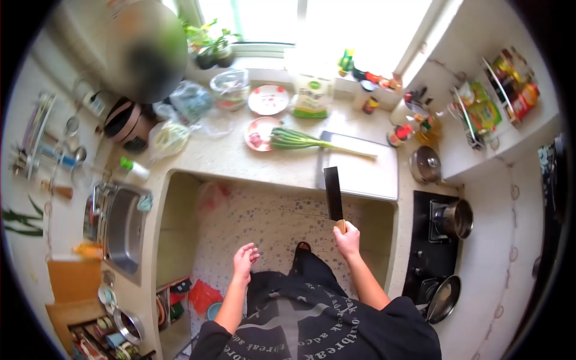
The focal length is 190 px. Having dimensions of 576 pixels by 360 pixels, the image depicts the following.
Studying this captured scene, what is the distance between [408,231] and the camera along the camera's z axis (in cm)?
74.1

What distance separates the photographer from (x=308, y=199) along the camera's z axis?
5.164 feet

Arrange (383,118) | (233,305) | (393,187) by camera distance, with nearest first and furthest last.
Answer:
(233,305) < (393,187) < (383,118)

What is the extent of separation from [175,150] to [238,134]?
34.3cm

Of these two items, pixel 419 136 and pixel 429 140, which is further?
pixel 419 136

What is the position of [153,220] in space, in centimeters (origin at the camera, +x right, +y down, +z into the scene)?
(-65.9, 22.8, 75.7)

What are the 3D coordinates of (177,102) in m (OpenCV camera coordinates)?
(-0.566, -0.396, 0.827)

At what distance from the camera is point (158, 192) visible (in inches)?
31.61

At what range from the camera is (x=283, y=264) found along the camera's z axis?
1.394 m

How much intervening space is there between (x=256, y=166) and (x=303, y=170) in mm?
216

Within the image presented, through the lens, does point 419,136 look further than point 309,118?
Yes

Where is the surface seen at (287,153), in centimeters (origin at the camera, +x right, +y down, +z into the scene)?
(1.9, -10.3, 84.1)

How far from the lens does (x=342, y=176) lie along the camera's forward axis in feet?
2.679

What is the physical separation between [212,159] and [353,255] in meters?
0.734

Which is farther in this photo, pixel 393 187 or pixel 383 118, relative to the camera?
pixel 383 118

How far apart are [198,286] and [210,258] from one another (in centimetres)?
29.8

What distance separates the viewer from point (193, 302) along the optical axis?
1181mm

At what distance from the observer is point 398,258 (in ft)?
2.308

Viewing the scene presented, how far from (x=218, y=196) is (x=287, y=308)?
3.963ft

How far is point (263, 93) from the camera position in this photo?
941 mm

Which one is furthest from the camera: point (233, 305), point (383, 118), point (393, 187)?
point (383, 118)

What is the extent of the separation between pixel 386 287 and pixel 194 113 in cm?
132.6

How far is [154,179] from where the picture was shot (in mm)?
807
